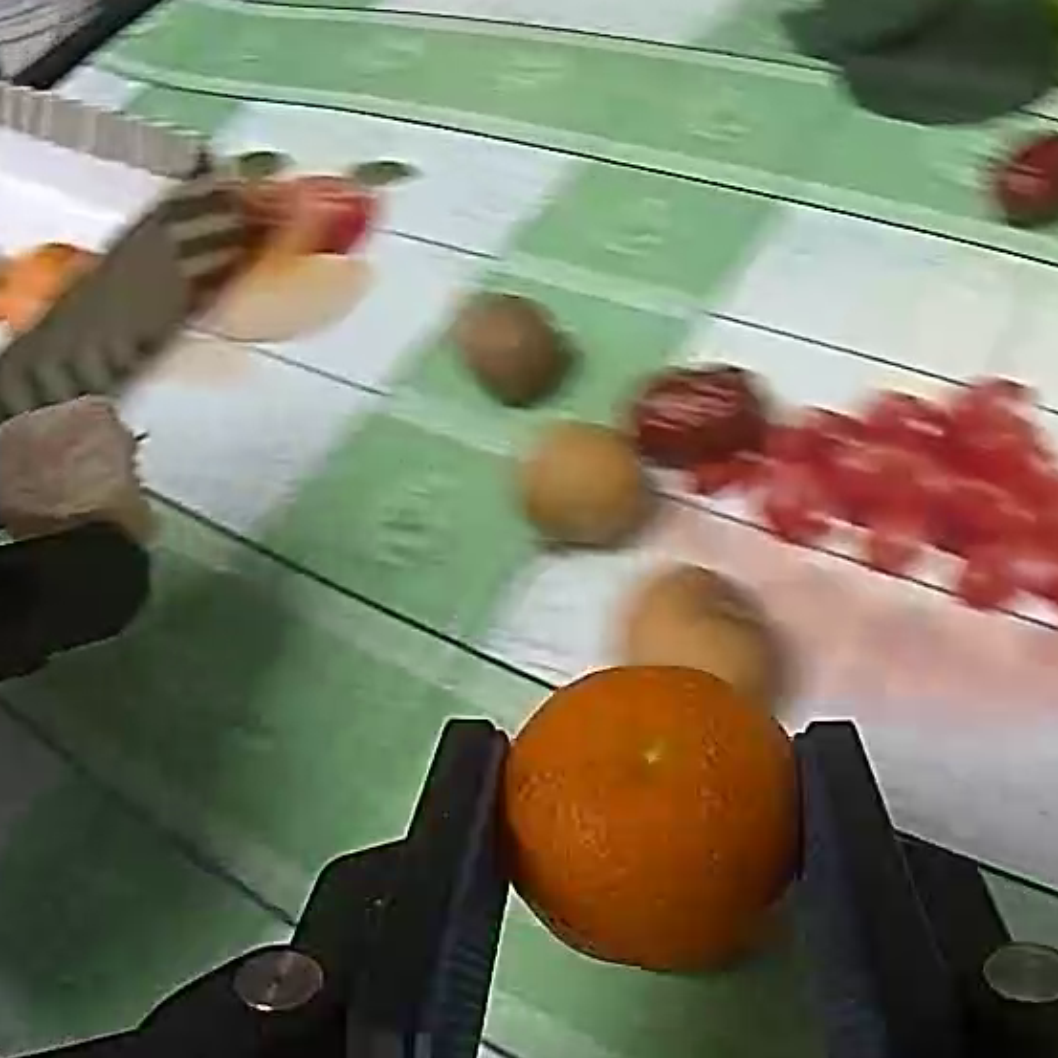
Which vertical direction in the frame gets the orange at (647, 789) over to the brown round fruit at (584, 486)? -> up
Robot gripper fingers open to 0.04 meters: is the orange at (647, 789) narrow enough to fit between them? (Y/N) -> Y
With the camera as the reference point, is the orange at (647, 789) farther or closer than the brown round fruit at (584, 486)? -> closer
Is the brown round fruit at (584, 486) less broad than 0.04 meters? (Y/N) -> Y
